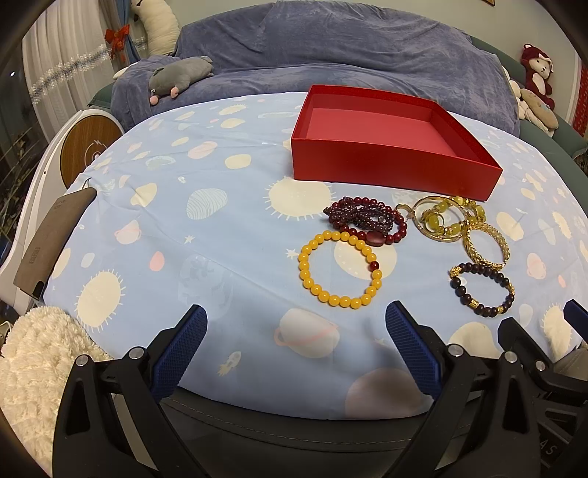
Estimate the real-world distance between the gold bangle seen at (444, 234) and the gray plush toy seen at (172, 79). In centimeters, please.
125.6 centimetres
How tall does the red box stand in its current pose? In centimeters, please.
5.0 centimetres
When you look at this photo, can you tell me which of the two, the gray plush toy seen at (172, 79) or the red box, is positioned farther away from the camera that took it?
The gray plush toy
